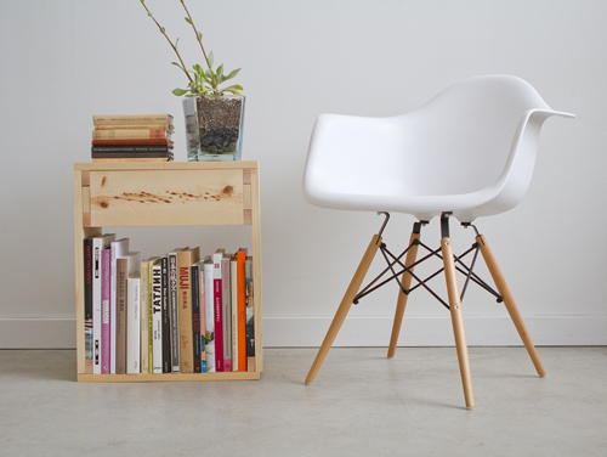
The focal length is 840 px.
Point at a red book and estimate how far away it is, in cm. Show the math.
Pixel: (217, 310)
Endpoints: (217, 249), (219, 371)
Size in the image = √((219 − 217)² + (371 − 249)²) = 122 px
Physical size ≈ 28.2 cm
Distance from the camera = focal length × physical size ÷ size in the image = 840 × 28.2 ÷ 122 = 194.2 cm
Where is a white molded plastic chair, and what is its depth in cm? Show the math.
Pixel: (432, 180)
Endpoints: (306, 382), (508, 75)
Size in the image = √((508 − 306)² + (382 − 75)²) = 367 px
Physical size ≈ 88.8 cm
Distance from the camera = focal length × physical size ÷ size in the image = 840 × 88.8 ÷ 367 = 203.2 cm
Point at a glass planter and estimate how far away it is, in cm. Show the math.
Pixel: (214, 128)
Endpoints: (213, 159), (215, 97)
Size in the image = √((215 − 213)² + (159 − 97)²) = 62 px
Physical size ≈ 14.5 cm
Distance from the camera = focal length × physical size ÷ size in the image = 840 × 14.5 ÷ 62 = 196.5 cm
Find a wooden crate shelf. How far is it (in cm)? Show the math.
Pixel: (166, 208)
Endpoints: (147, 381), (174, 162)
Size in the image = √((174 − 147)² + (381 − 162)²) = 221 px
Physical size ≈ 50.5 cm
Distance from the camera = focal length × physical size ÷ size in the image = 840 × 50.5 ÷ 221 = 191.9 cm
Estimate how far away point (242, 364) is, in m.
1.951
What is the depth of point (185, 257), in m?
1.936
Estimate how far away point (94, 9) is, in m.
2.289
